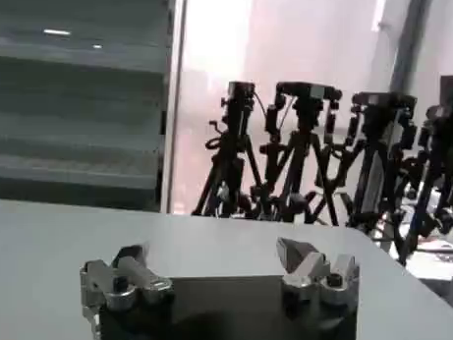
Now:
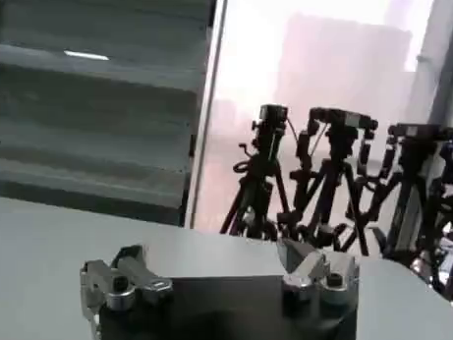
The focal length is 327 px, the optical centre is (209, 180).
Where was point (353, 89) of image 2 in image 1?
[318, 59]
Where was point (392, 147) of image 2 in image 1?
[356, 116]
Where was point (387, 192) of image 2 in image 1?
[352, 158]
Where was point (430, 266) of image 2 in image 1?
[392, 226]
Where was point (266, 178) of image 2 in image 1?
[238, 154]
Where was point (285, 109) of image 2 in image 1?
[252, 85]
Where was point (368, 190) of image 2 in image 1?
[334, 158]
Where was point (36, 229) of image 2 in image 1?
[16, 229]
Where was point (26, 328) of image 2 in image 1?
[20, 328]
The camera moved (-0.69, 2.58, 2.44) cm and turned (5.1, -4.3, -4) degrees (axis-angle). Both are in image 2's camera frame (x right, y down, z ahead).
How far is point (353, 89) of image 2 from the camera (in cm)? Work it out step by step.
In image 1: (318, 59)
Lens distortion: small
Without the rotation = (318, 59) rotated by (-5.1, 4.3, 4) degrees = (350, 97)
Shift in y = 97 - 89 = 8 px, too small to triangulate
Depth: about 151.8 cm
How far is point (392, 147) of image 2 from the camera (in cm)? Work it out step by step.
In image 1: (356, 116)
Lens distortion: small
Without the rotation = (356, 116) rotated by (-5.1, 4.3, 4) degrees = (388, 155)
Shift in y = 155 - 147 = 8 px, too small to triangulate
Depth: about 129.6 cm
